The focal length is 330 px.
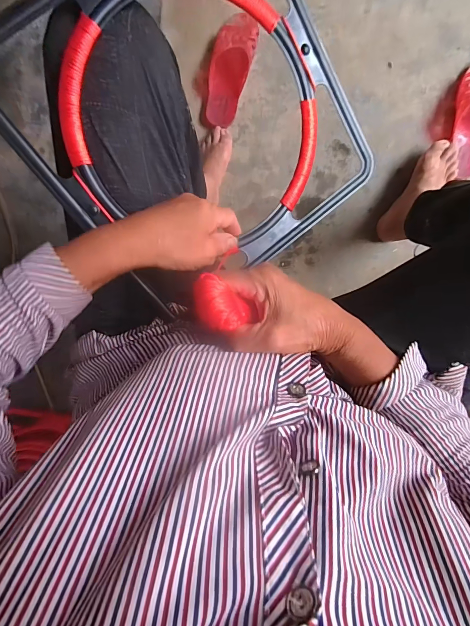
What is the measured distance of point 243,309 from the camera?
0.969ft

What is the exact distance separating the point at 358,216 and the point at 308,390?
57.7 cm

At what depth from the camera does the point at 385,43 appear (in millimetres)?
732

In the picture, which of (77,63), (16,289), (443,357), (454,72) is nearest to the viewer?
(16,289)

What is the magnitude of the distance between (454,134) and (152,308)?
0.73 metres

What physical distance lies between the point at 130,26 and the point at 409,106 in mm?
668

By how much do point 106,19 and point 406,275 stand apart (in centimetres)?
41.3

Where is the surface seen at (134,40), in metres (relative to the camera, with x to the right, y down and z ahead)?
(-0.096, -0.260, 0.300)

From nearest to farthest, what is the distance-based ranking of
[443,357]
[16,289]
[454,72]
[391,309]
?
1. [16,289]
2. [443,357]
3. [391,309]
4. [454,72]

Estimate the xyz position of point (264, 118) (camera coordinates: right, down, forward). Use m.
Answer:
(0.063, -0.442, 0.733)

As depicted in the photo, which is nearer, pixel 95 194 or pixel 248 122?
pixel 95 194

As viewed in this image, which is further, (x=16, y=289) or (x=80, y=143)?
(x=80, y=143)

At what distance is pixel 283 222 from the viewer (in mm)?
404

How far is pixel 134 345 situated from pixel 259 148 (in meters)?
0.58

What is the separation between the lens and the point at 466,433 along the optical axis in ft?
1.02

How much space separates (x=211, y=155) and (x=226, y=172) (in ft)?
0.21

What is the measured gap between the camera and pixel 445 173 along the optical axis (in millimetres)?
691

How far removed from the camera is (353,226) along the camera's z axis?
2.467 ft

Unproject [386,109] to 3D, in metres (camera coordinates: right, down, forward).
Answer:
(0.335, -0.461, 0.745)

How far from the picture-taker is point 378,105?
0.75 m

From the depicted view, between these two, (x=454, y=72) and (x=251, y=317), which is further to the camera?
(x=454, y=72)

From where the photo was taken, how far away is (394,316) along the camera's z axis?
0.40 meters

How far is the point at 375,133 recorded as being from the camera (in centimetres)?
75.7
